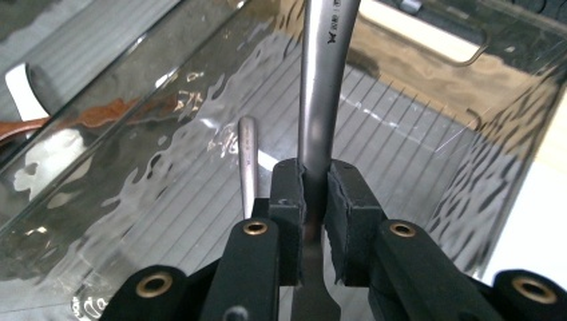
- How far off is the point at (x=127, y=216) from whoever took this picture?
- About 17.2 centimeters.
- Which is farther from the spot the photo was taken from, the point at (x=368, y=277) or the point at (x=203, y=150)?
- The point at (x=203, y=150).
- the point at (x=486, y=166) or the point at (x=249, y=106) nearer to camera
- The point at (x=486, y=166).
- what depth is the point at (x=423, y=102) at
- About 21.1 centimeters.
- Let me know the depth of the point at (x=286, y=87).
- About 21.8 centimeters.
